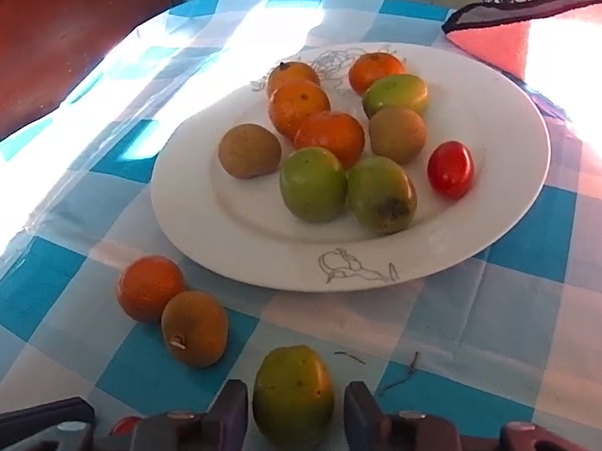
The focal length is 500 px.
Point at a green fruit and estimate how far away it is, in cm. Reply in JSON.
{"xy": [293, 382], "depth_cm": 14.0}
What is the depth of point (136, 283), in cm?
20.3
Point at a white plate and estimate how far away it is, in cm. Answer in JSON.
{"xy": [237, 228], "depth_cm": 22.6}
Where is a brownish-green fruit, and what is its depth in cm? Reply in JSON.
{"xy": [383, 200], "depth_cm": 19.5}
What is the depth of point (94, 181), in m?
0.295
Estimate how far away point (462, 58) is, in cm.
27.3
